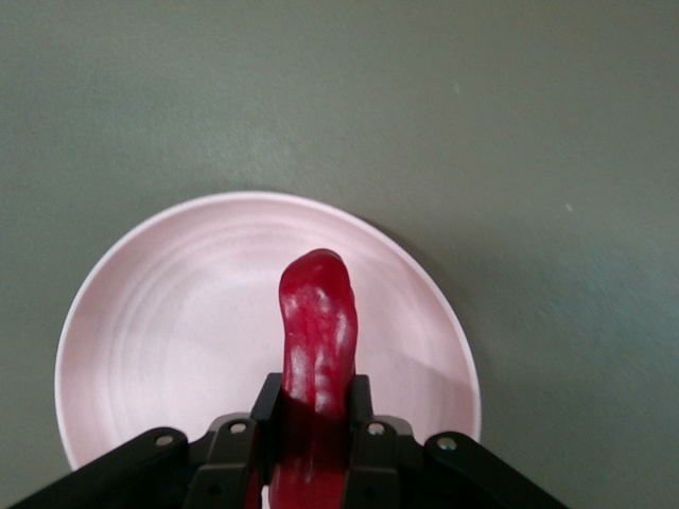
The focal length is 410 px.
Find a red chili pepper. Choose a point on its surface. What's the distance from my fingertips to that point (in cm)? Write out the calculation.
Where the fingertips would meet: pixel (317, 414), depth ≈ 16.4 cm
Red chili pepper: pixel (316, 339), depth ≈ 12.8 cm
Forward = object depth - fingertip depth = 12.8 - 16.4 = -3.6 cm
Right of the fingertips ≈ 0.2 cm
Down from the fingertips ≈ -3.7 cm
Total distance = √(forward² + right² + down²) = √((-3.6)² + 0.2² + (-3.7)²) = 5.2 cm
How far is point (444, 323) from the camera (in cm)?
17.6
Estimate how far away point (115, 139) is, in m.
0.204
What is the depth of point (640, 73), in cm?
18.0
